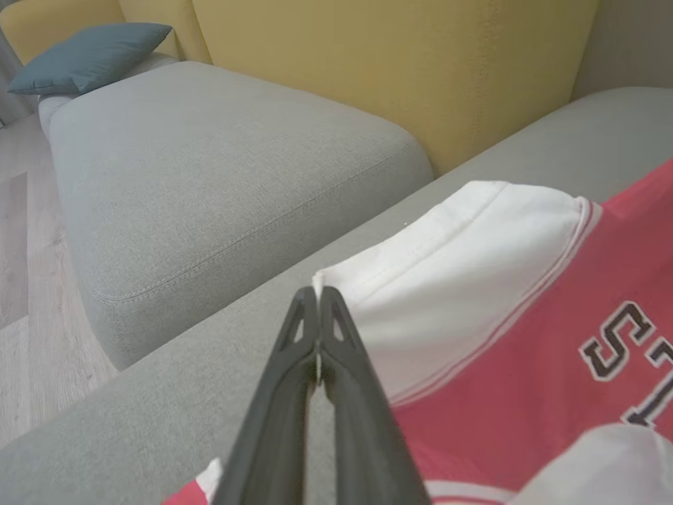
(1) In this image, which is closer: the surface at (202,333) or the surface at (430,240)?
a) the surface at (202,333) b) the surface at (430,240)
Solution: b
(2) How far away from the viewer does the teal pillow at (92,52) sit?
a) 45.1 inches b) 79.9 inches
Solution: a
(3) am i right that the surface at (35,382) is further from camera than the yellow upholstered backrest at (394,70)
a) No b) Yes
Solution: b
